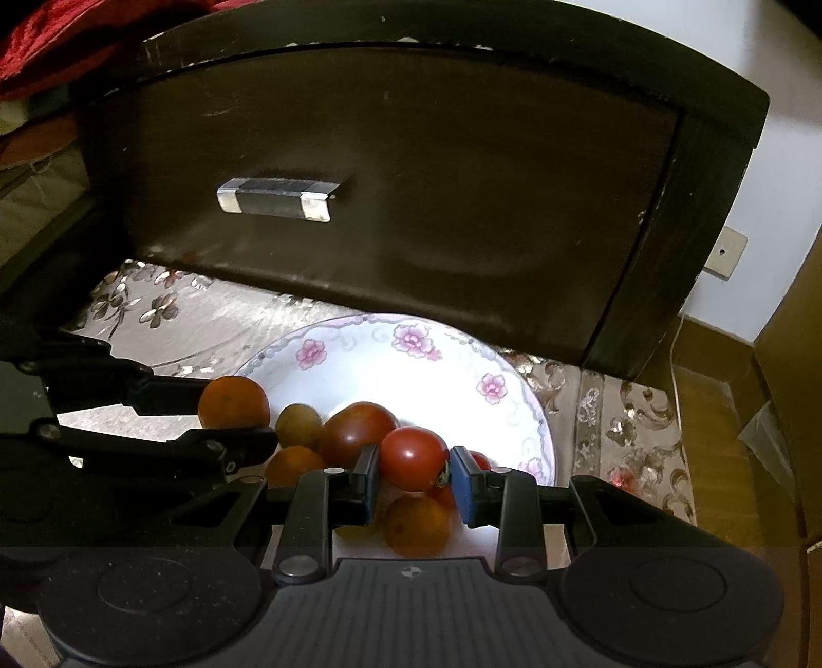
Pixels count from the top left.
1. The drawer handle — depth in inches? Answer in a sentence.
The depth is 8.4 inches.
2. How much is the width of the red tomato at [412, 453] in inches? Tell me briefly.
1.0 inches
